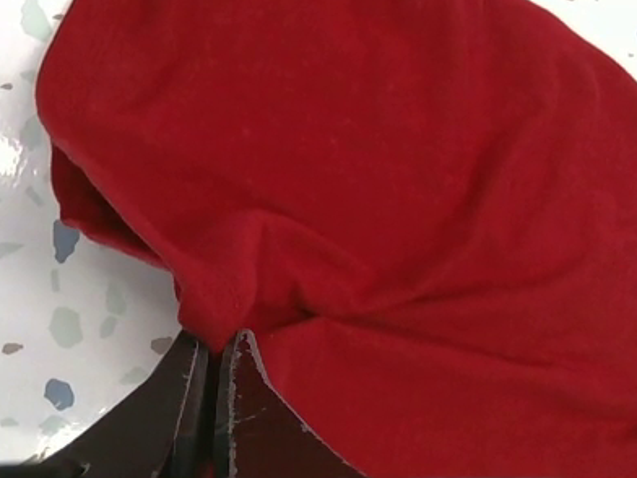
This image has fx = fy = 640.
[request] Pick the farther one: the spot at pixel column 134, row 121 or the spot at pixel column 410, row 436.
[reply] spot at pixel column 410, row 436
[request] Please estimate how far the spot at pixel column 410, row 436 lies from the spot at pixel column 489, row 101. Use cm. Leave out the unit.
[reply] 19.9
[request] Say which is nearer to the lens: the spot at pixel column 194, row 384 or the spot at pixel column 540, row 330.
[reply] spot at pixel column 194, row 384
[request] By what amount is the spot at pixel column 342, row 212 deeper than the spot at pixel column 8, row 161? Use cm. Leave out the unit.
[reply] 6.7
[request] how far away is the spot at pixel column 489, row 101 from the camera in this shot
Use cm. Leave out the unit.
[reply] 38.4
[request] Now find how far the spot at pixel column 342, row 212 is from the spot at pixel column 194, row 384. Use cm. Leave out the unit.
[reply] 25.0
